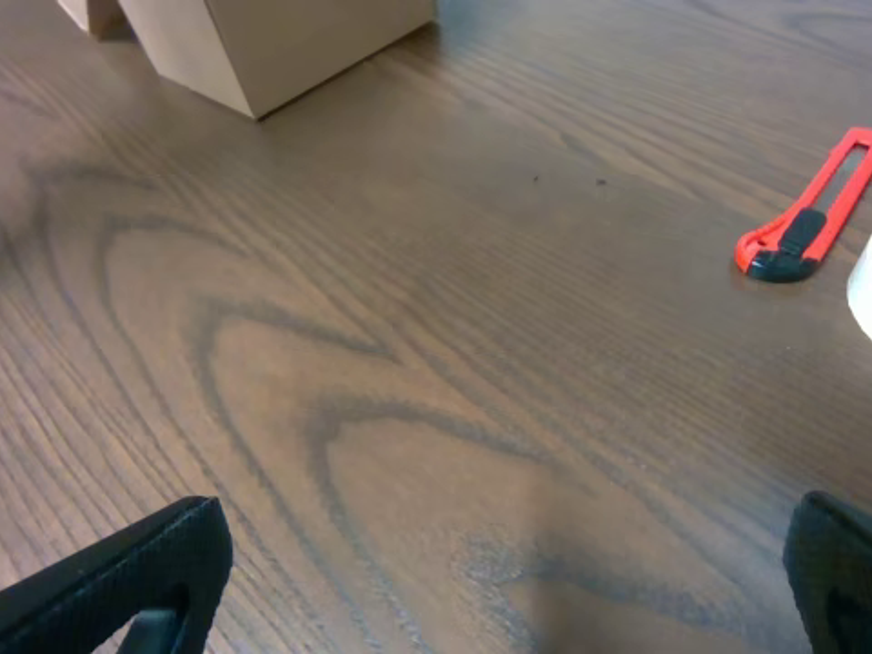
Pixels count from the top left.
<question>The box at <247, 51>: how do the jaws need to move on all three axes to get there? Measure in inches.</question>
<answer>6.6 inches to the left, then 2.9 inches up, then 13.6 inches forward</answer>
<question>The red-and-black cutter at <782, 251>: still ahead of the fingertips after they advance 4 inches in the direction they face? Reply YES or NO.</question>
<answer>YES</answer>
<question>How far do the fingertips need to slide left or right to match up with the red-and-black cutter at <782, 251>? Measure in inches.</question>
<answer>5.3 inches to the right</answer>
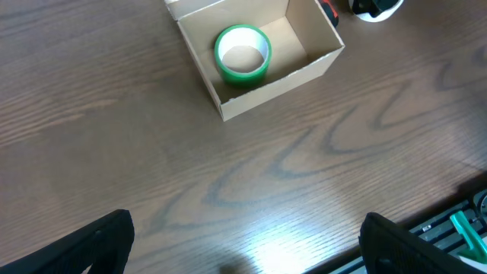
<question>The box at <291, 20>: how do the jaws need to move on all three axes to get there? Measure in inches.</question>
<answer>3.2 inches to the right, then 2.6 inches up, then 16.0 inches forward</answer>
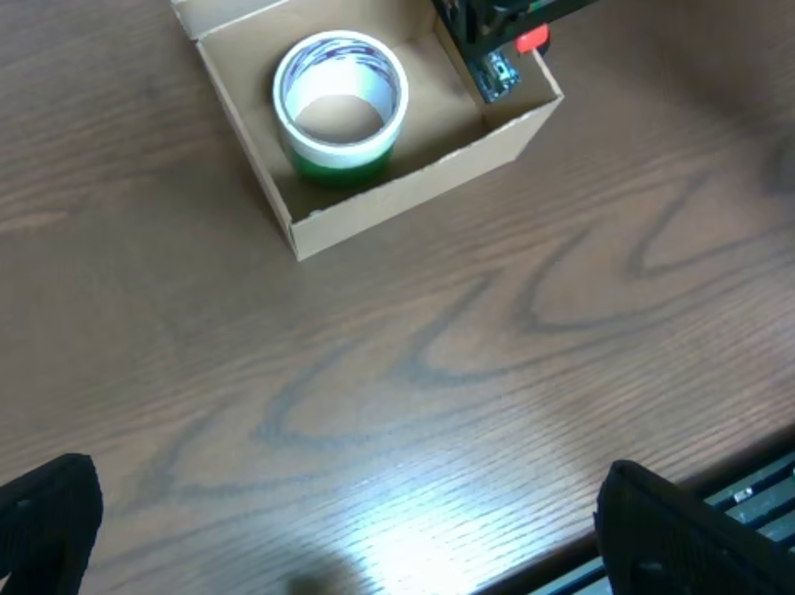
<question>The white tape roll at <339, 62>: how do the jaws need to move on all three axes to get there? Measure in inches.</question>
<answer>0.2 inches to the left, then 2.0 inches up, then 13.8 inches forward</answer>
